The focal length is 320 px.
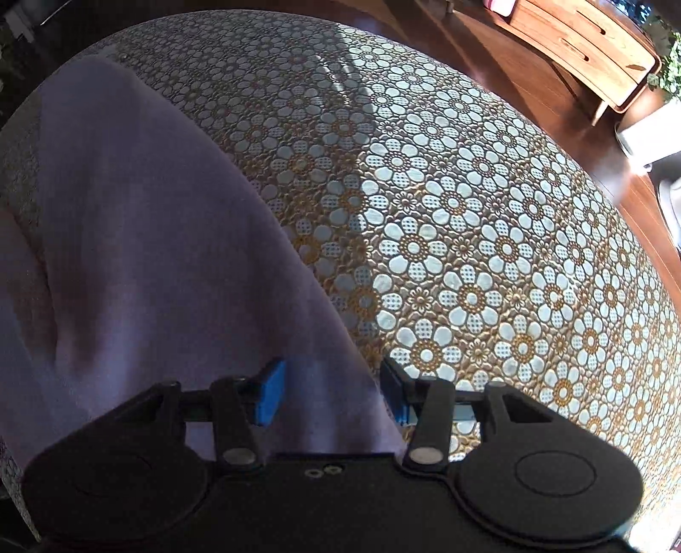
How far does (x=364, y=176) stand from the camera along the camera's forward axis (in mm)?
202

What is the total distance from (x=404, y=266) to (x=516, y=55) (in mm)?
1416

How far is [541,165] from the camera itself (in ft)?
0.670

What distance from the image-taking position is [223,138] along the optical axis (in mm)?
214

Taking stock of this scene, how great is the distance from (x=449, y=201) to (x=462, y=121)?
0.272 feet

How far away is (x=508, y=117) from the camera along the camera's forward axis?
0.215 metres

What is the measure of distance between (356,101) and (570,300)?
0.731 feet

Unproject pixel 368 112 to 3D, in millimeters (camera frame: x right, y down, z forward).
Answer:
(24, -140, 215)

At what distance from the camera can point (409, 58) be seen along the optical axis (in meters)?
0.232

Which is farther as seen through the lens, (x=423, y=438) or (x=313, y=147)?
(x=313, y=147)

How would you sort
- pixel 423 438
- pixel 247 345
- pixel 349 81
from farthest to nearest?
pixel 349 81
pixel 247 345
pixel 423 438

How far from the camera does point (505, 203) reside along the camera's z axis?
0.646 feet

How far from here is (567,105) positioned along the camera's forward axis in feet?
2.735

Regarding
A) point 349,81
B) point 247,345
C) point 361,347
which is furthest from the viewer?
point 349,81

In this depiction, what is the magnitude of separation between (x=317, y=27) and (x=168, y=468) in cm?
37.6

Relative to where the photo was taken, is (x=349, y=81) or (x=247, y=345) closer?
(x=247, y=345)

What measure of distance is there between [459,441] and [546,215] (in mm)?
172

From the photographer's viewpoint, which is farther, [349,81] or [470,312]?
[349,81]

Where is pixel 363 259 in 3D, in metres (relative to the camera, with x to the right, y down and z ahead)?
(0.015, -0.020, 0.190)

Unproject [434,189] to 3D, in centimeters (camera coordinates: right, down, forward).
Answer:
(6.6, -7.0, 19.9)

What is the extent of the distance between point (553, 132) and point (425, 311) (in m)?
1.089

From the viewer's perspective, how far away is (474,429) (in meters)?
0.158

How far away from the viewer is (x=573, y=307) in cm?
18.0
